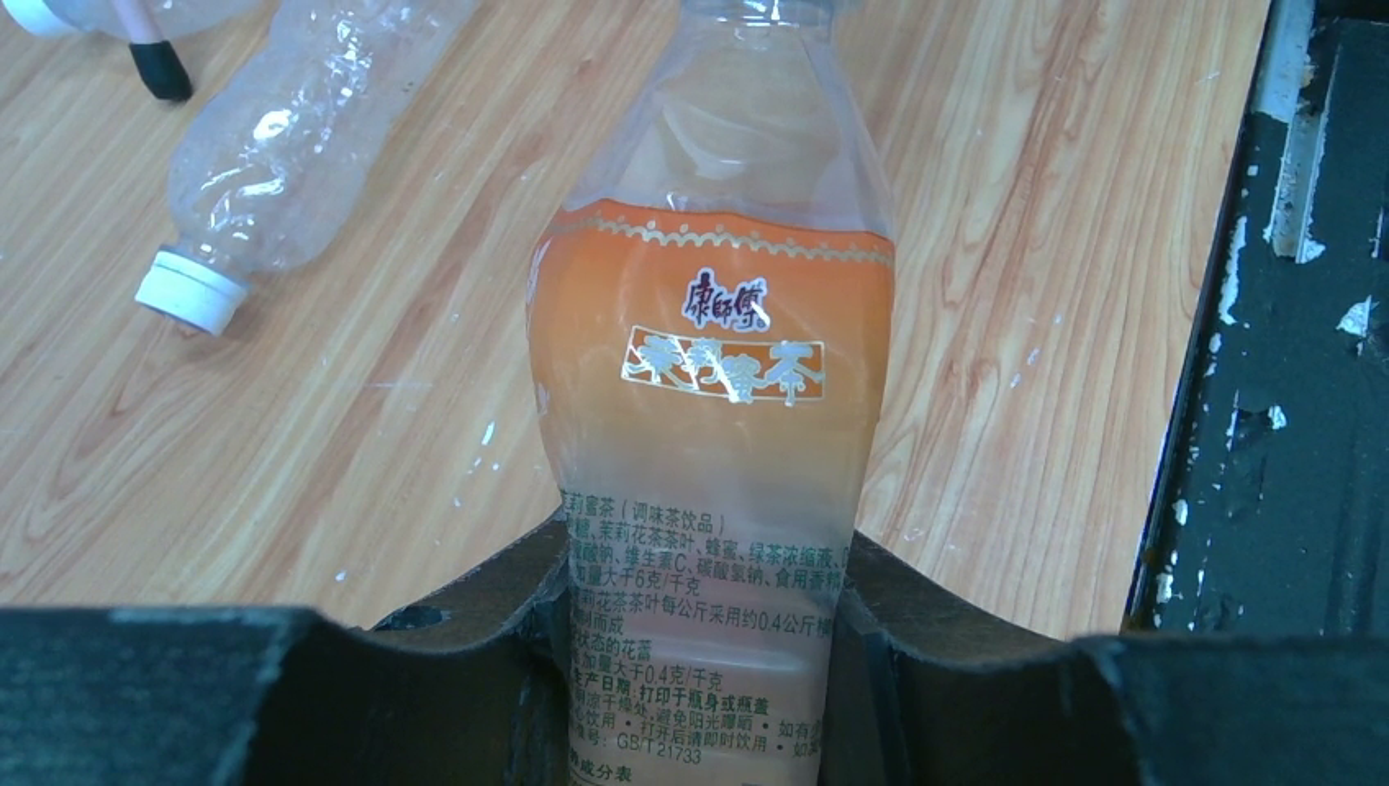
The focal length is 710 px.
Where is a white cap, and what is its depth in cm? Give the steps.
Pixel: (190, 293)
Edge pixels: (180, 320), (204, 266)
Size in pixels = √((204 − 180)² + (320 − 266)²) = 59 px
Physical size ≈ 2.2 cm
Depth = focal length × physical size ÷ size in pixels = 710 × 2.2 ÷ 59 = 26.5 cm
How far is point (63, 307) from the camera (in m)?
0.319
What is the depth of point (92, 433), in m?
0.288
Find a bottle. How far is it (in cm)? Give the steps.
Pixel: (711, 293)
Edge pixels: (536, 393), (882, 393)
Size in pixels = 882 − 536 = 346 px
Physical size ≈ 4.1 cm
Depth = focal length × physical size ÷ size in pixels = 710 × 4.1 ÷ 346 = 8.4 cm
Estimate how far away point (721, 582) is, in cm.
8.0
